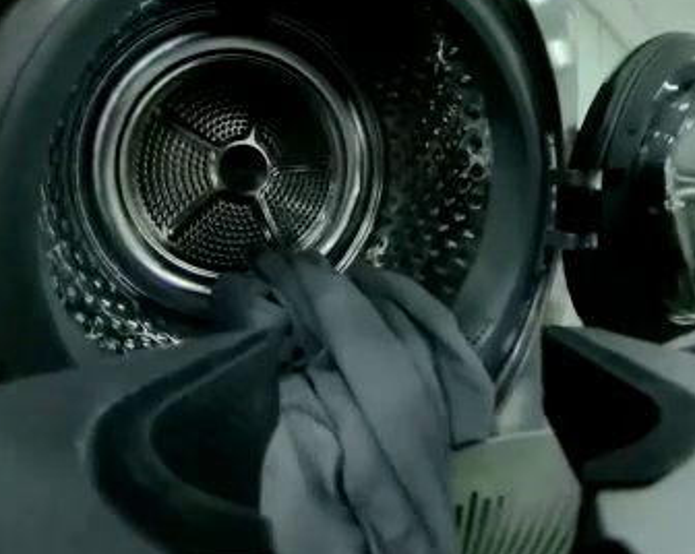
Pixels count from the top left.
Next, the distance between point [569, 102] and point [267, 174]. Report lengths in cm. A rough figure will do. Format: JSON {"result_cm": 53}
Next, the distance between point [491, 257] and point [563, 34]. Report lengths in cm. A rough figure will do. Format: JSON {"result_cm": 27}
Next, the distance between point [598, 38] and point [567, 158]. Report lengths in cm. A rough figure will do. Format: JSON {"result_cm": 371}
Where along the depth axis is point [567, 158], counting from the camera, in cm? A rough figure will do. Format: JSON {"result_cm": 26}
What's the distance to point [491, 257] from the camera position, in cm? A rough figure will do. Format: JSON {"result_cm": 34}
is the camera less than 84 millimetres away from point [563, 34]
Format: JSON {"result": false}
